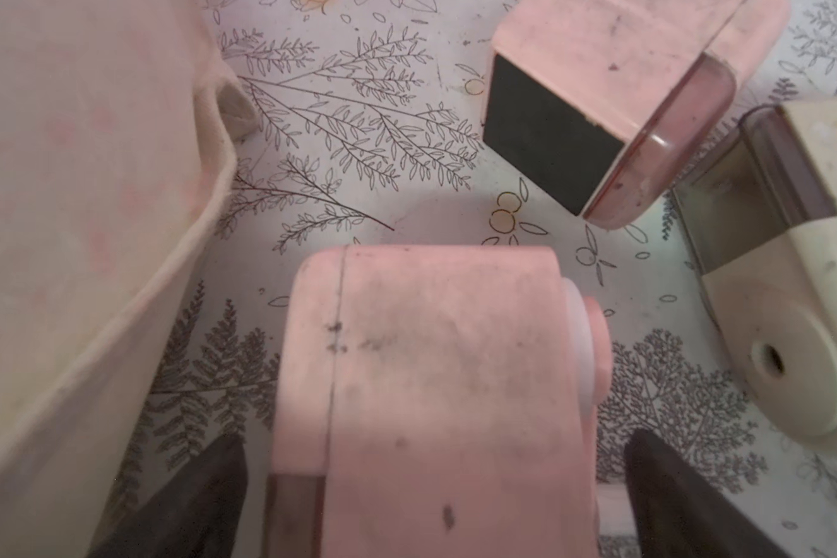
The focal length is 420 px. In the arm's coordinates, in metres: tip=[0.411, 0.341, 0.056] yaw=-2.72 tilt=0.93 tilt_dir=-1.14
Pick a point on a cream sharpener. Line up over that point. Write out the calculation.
Cream sharpener: at (818, 307)
Where the gripper would land: (435, 462)
Error right in the image ≈ 0.093 m
Error up in the image ≈ 0.032 m
Image right, in the arm's axes = (cos(yaw), sin(yaw)) = (cos(-2.72), sin(-2.72)) = (-0.912, -0.409)
Image up, in the arm's axes = (-sin(yaw), cos(yaw)) = (0.409, -0.912)
Move = error right · image right + error up · image up = 0.093 · (-0.912, -0.409) + 0.032 · (0.409, -0.912) = (-0.072, -0.067) m
New position = tip + move = (0.411, 0.341) + (-0.072, -0.067) = (0.339, 0.274) m
Length of the move = √((-0.072)² + (-0.067)²) = 0.098 m
Lined up to begin with (within 0.02 m)? 0.098 ≥ 0.02, so no
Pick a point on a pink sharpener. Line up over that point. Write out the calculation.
Pink sharpener: at (438, 372)
Where the gripper would land: (435, 462)
Error right in the image ≈ 0.000 m
Error up in the image ≈ 0.015 m
Image right, in the arm's axes = (cos(yaw), sin(yaw)) = (cos(-2.72), sin(-2.72)) = (-0.912, -0.409)
Image up, in the arm's axes = (-sin(yaw), cos(yaw)) = (0.409, -0.912)
Move = error right · image right + error up · image up = 0.000 · (-0.912, -0.409) + 0.015 · (0.409, -0.912) = (0.006, -0.014) m
New position = tip + move = (0.411, 0.341) + (0.006, -0.014) = (0.417, 0.327) m
Length of the move = √(0.006² + (-0.014)²) = 0.015 m
Lined up to begin with (within 0.02 m)? 0.015 < 0.02, so yes
